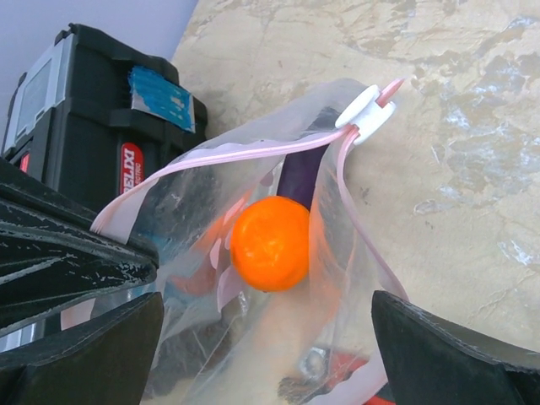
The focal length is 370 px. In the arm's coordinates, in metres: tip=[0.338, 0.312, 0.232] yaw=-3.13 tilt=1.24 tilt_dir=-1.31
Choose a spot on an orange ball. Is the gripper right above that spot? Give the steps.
Orange ball: pixel (269, 235)
Spot straight below the gripper: (418, 334)
Offset right in the picture ≈ -0.080 m
Offset up in the picture ≈ 0.077 m
Picture right, in the arm's axes = (cos(yaw), sin(yaw)) = (cos(-3.13), sin(-3.13)) = (-1.000, -0.012)
Picture up, in the arm's axes = (-sin(yaw), cos(yaw)) = (0.012, -1.000)
Move = offset right * picture right + offset up * picture up = -0.080 * (-1.000, -0.012) + 0.077 * (0.012, -1.000) = (0.081, -0.076) m
Target = tip + move = (0.338, 0.312) + (0.081, -0.076) = (0.419, 0.236) m
Distance to move = sqrt(0.081^2 + (-0.076)^2) = 0.111 m
Lined up (within 0.02 m)? 0.111 >= 0.02, so no
